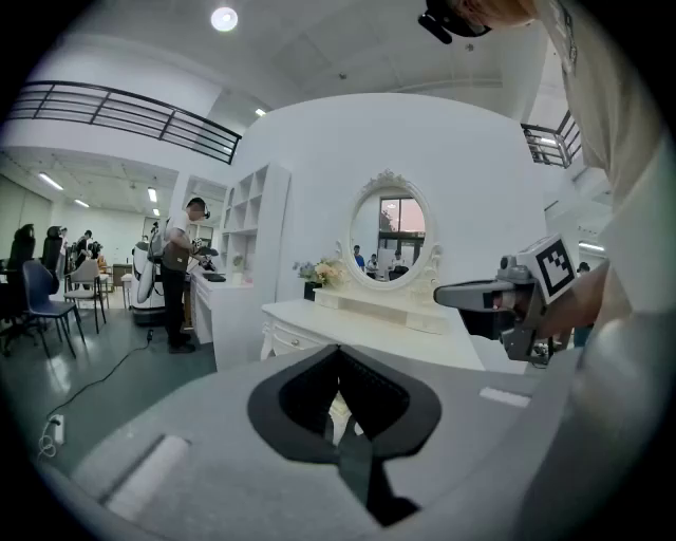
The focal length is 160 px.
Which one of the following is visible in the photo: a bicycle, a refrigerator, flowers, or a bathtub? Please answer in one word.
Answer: Flowers
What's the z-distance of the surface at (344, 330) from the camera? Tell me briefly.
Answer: Somewhere near 0.655 metres.
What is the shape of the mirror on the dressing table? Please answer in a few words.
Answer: An upright oval
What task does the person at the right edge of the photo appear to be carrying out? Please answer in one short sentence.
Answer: The person appears to be operating a hand-held gripper device near a white dressing table.
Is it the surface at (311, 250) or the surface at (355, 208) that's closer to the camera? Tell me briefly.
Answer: The surface at (355, 208) is the nearer one.
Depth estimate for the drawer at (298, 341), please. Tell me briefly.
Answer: That's 0.686 metres.
